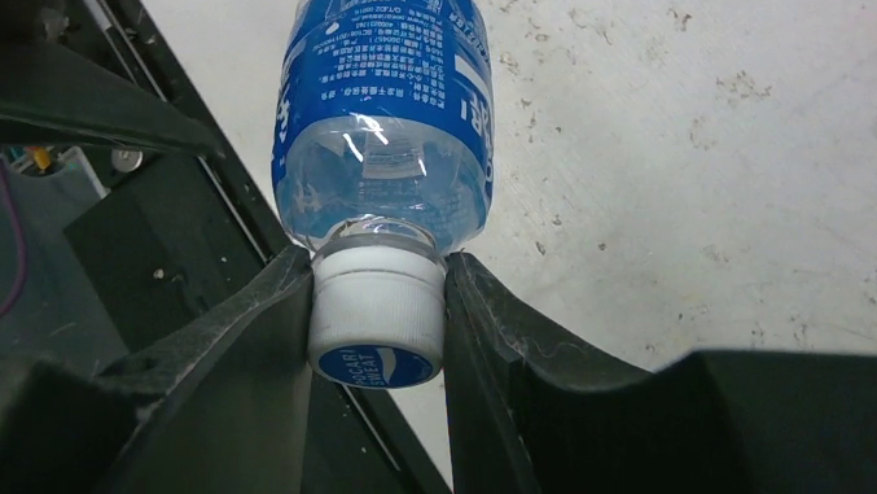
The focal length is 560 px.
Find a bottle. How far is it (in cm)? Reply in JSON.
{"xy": [384, 116], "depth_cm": 12.6}
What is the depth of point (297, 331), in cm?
10.9
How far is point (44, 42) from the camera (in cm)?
19.1
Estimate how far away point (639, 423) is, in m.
0.041
